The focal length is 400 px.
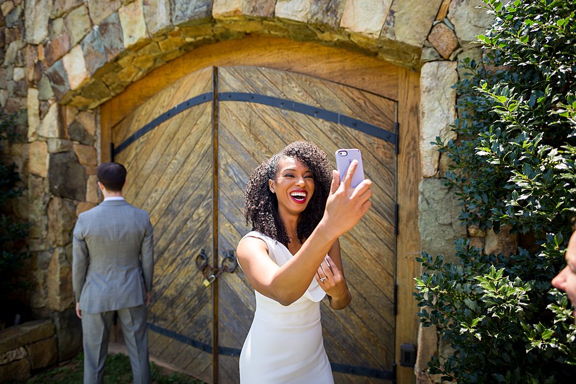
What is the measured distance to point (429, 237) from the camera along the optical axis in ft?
6.97

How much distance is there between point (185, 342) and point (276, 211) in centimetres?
210

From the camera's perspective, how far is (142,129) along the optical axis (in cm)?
359

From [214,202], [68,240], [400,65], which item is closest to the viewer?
[400,65]

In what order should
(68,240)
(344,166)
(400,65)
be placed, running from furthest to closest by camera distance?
(68,240)
(400,65)
(344,166)

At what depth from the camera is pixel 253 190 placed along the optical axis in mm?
1834

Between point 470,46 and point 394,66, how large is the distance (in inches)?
22.6

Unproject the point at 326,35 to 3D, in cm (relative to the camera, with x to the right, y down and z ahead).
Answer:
(24, -99, 256)

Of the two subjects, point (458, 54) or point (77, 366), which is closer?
point (458, 54)

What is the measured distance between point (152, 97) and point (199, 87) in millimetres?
629

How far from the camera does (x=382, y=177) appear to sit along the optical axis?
8.51ft

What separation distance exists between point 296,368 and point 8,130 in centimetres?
374

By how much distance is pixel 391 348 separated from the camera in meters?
2.59

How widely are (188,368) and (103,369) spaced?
728mm

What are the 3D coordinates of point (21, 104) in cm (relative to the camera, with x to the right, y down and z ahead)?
(-264, -86, 400)

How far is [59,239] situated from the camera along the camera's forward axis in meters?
3.63

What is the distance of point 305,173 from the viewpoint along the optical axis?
1.71 meters

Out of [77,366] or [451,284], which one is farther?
[77,366]

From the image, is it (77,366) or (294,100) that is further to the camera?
(77,366)

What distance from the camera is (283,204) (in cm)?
173

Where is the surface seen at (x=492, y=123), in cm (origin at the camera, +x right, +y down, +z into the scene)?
(91, -30, 180)

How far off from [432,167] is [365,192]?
1.16 m

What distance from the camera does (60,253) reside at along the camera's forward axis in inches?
143
